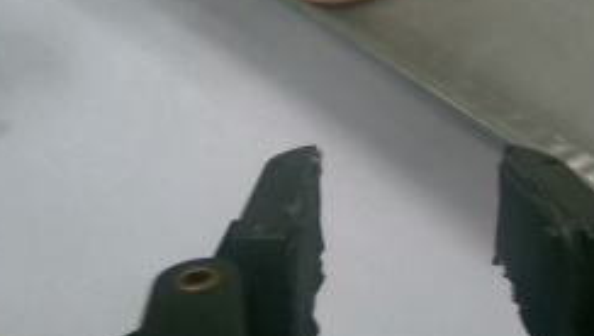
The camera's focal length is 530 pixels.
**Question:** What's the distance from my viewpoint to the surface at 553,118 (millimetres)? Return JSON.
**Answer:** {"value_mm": 261}

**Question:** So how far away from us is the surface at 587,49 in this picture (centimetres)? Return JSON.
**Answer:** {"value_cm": 27.9}

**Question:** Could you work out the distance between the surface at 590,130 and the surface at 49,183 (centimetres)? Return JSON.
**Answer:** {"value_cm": 28.6}

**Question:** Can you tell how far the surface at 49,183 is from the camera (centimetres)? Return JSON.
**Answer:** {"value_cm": 30.1}

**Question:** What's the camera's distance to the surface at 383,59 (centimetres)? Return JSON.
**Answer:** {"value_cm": 29.6}

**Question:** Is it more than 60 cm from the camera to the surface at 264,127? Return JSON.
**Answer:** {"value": false}

